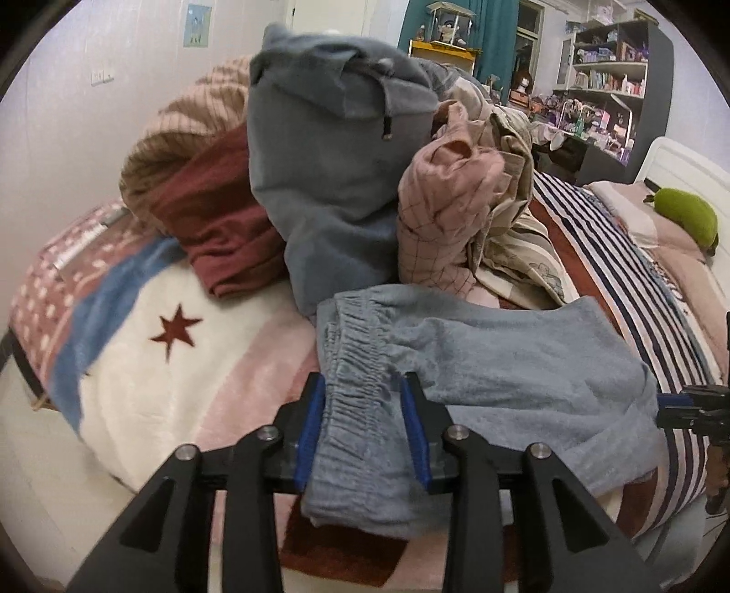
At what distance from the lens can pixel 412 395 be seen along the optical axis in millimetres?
97

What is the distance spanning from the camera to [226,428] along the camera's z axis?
14.0 centimetres

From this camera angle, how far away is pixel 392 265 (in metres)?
0.233

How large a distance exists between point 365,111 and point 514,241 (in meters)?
0.224

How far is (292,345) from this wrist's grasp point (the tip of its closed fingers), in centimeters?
7.6

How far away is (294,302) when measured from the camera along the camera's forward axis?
217mm

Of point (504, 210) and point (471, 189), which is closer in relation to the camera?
point (471, 189)

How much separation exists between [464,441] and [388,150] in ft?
0.620

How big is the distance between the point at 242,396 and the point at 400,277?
155 mm

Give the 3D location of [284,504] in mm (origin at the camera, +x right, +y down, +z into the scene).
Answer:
(-44, 108, 121)

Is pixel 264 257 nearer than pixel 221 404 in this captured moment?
No

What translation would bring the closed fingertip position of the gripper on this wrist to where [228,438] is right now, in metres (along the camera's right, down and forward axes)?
(-0.078, 0.041, 0.006)

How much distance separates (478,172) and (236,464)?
0.173 metres

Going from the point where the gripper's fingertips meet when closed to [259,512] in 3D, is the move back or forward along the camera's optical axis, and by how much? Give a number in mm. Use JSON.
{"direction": "back", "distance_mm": 84}

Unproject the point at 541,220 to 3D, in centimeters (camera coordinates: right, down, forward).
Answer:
(38.9, -19.1, 50.0)

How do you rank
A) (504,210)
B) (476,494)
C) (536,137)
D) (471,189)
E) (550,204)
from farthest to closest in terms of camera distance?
(536,137) > (550,204) > (504,210) > (471,189) > (476,494)

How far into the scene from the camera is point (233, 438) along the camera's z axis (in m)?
0.137

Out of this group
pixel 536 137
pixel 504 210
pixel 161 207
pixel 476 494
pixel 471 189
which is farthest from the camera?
pixel 536 137

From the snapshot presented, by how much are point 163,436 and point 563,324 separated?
321mm

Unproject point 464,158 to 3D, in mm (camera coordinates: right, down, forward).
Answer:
(60, -89, 144)

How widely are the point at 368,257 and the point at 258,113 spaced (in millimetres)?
136

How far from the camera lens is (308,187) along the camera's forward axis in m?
0.175

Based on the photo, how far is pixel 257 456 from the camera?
65mm

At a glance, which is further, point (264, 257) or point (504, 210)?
point (504, 210)

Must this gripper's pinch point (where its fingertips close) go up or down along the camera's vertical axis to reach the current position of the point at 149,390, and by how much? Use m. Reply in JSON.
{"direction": "down", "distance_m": 0.021}

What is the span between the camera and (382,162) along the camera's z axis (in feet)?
0.606

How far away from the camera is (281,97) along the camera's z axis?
0.423 ft
